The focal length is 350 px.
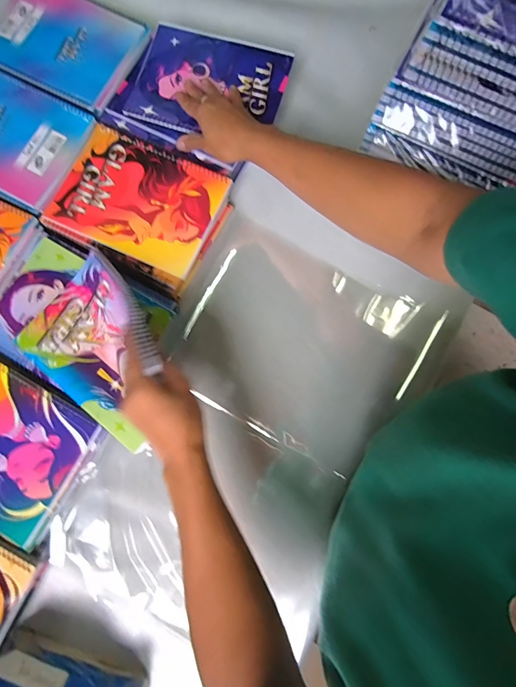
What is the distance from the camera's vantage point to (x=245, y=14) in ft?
1.689

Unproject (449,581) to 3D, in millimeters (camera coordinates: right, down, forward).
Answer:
(100, 126, 206)

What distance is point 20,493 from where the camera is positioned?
1.223 feet

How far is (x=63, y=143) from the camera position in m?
0.427

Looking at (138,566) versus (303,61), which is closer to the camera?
(138,566)

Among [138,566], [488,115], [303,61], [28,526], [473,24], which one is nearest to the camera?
[473,24]

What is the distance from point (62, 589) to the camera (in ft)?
1.315

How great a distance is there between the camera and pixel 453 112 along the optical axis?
0.341 m

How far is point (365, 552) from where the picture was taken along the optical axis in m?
0.270

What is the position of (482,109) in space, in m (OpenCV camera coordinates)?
(0.198, -0.212, 0.323)

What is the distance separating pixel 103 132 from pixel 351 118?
360 mm

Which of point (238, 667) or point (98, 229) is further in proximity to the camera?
point (98, 229)

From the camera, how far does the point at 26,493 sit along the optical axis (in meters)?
0.373

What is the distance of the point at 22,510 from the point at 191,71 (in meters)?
0.586

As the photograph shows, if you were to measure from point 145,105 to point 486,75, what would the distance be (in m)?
0.381

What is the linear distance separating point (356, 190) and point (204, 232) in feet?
0.615

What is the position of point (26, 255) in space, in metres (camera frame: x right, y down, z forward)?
(-0.300, -0.115, 0.419)

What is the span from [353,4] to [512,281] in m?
0.576

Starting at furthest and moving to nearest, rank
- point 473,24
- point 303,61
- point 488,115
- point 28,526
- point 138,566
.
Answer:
point 303,61, point 138,566, point 28,526, point 488,115, point 473,24

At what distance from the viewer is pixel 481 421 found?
24.0cm

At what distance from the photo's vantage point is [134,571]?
420 mm

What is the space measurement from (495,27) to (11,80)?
21.81 inches

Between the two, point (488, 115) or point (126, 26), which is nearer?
point (488, 115)
